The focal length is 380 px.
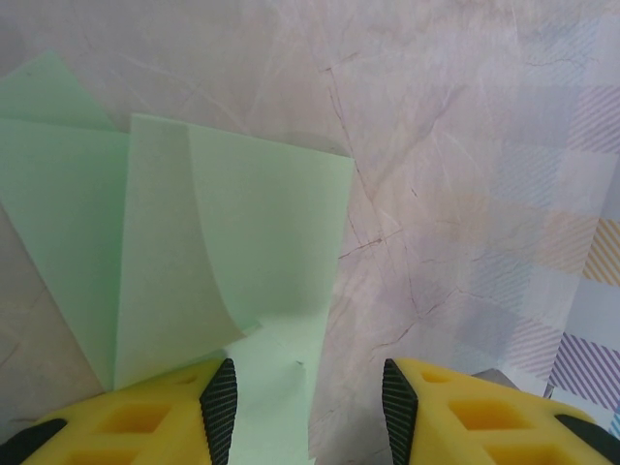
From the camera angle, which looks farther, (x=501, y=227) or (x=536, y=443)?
(x=501, y=227)

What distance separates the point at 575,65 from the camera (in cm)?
23.5

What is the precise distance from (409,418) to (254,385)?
45mm

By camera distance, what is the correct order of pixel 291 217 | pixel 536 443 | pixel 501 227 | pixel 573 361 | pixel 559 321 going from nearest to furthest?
pixel 536 443 < pixel 291 217 < pixel 501 227 < pixel 559 321 < pixel 573 361

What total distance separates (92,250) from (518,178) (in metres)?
0.22

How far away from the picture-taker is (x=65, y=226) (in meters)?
0.06

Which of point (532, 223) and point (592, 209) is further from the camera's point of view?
point (592, 209)

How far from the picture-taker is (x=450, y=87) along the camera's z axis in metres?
0.14

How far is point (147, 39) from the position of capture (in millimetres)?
62

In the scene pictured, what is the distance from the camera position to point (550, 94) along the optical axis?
215 millimetres

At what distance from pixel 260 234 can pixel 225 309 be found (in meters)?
0.02

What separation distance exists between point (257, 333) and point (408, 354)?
0.312 ft

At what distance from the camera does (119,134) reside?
63mm

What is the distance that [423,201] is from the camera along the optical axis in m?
0.14

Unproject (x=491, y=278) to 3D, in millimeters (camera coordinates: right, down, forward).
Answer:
(111, 27, 225)

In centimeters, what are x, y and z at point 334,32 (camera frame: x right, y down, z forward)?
(0.7, -4.8, 9.0)

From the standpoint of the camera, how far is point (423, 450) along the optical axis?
2.55 inches
